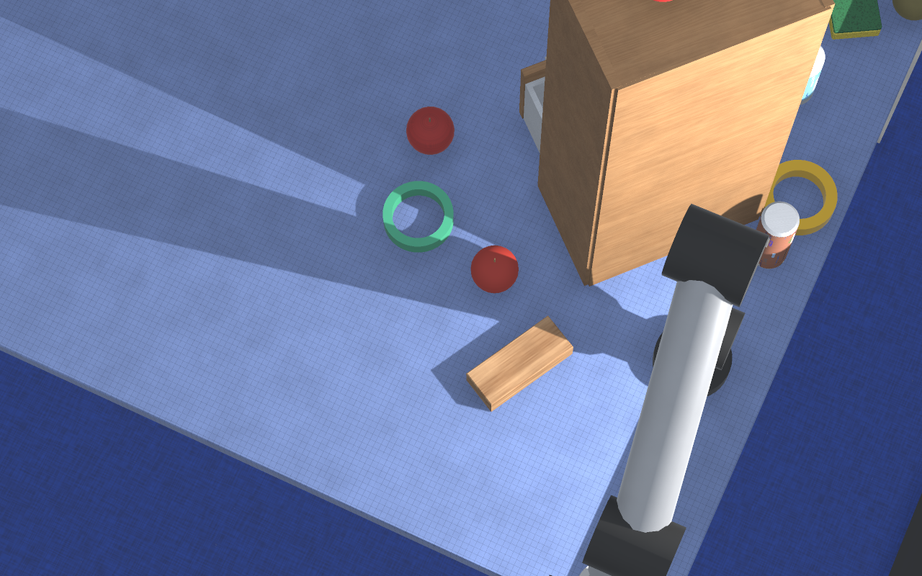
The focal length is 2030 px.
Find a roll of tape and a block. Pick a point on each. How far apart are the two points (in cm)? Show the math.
Roll of tape: at (418, 191), depth ~ 294.1 cm
Block: at (519, 363), depth ~ 283.3 cm
Gap across the image ~ 28.6 cm
Depth gap = 294.1 - 283.3 = 10.8 cm
Total distance = sqrt(gap across the image**2 + depth gap**2) = sqrt(28.6**2 + 10.8**2) = 30.6 cm
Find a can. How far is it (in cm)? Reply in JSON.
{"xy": [779, 232], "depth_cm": 278.9}
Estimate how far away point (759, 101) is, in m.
2.51
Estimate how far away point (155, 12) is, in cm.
306.3
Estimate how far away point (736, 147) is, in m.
2.62
